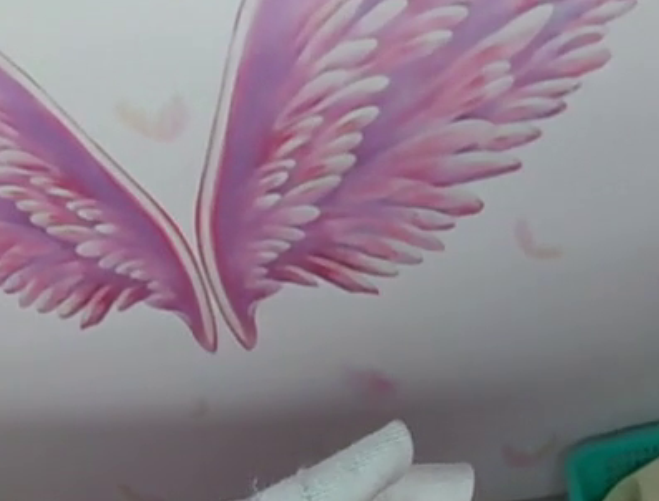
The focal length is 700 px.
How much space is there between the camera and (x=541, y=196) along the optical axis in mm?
588

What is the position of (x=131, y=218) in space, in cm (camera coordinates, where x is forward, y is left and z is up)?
(64.7, 18.6, 3.0)

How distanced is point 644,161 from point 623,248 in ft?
0.28

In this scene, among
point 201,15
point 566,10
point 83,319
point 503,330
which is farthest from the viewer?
point 83,319

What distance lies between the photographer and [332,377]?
2.331 ft

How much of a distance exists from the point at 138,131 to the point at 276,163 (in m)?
0.13

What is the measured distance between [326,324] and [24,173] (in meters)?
0.33

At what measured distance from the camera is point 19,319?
2.391ft

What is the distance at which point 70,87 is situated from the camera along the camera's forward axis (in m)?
0.59

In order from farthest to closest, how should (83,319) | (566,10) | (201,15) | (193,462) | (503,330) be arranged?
1. (193,462)
2. (83,319)
3. (503,330)
4. (201,15)
5. (566,10)

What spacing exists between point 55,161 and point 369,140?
0.29 meters

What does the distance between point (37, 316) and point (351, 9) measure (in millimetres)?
471

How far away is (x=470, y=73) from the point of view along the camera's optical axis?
544 mm

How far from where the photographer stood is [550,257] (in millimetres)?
615

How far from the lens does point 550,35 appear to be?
0.52m

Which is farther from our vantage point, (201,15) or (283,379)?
(283,379)

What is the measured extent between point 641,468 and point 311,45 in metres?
0.52

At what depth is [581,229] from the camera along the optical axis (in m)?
0.60

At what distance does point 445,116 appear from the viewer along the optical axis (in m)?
0.56

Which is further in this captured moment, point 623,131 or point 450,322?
point 450,322

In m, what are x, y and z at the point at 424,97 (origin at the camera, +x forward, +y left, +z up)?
(0.558, -0.078, 0.123)

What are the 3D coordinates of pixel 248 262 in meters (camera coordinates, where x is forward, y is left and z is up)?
(0.656, 0.076, -0.012)

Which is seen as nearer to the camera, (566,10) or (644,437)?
(566,10)
